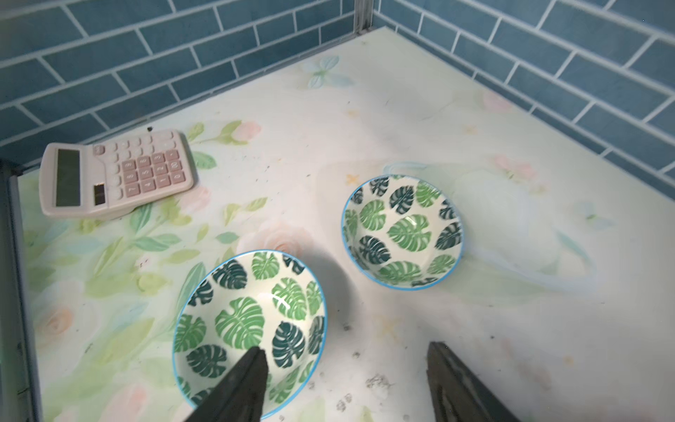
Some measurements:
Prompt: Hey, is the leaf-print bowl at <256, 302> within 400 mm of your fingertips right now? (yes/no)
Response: Yes

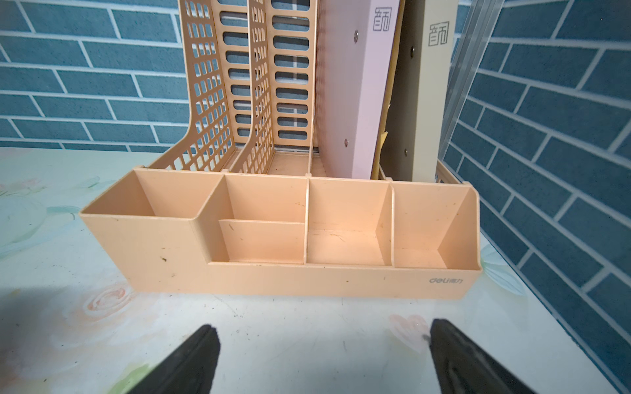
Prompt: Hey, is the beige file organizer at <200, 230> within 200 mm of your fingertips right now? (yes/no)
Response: Yes

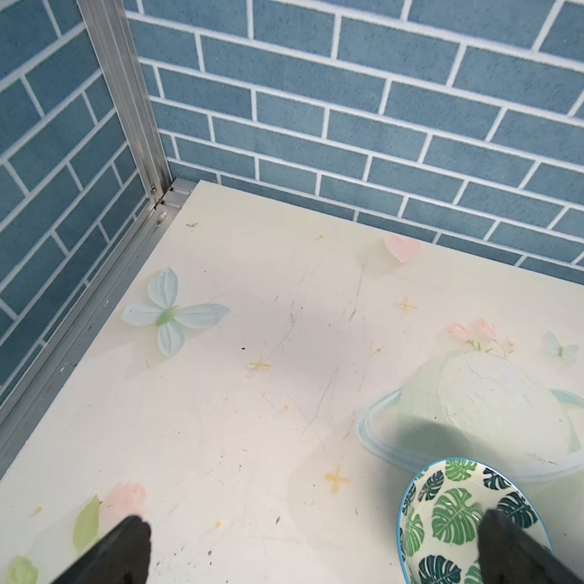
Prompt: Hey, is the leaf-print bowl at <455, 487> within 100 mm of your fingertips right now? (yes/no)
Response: No

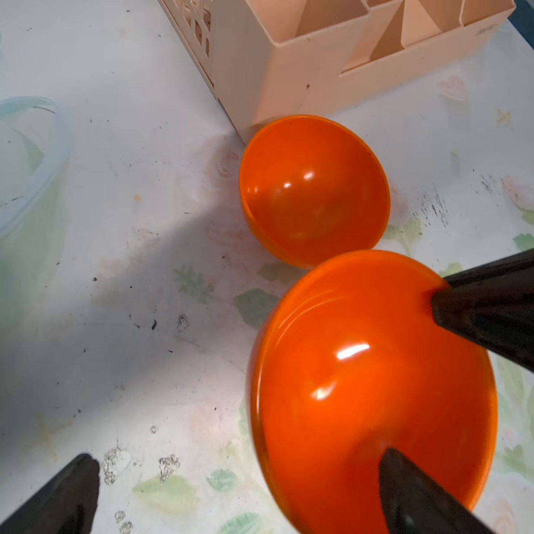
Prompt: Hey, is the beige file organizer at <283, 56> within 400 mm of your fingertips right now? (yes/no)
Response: Yes

